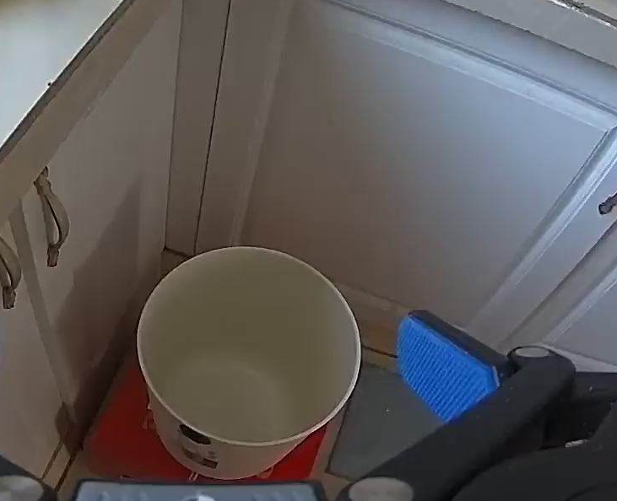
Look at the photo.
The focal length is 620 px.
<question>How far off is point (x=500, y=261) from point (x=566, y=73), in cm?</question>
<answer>Around 35.7 centimetres.</answer>
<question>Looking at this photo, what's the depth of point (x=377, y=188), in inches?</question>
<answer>Around 35.0 inches.</answer>
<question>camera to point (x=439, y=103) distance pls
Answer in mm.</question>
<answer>Around 741 millimetres.</answer>
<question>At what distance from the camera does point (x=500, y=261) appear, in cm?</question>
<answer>Around 94.5 centimetres.</answer>
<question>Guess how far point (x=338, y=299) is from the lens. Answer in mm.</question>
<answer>Around 726 millimetres.</answer>
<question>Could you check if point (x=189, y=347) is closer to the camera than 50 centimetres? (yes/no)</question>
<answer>No.</answer>
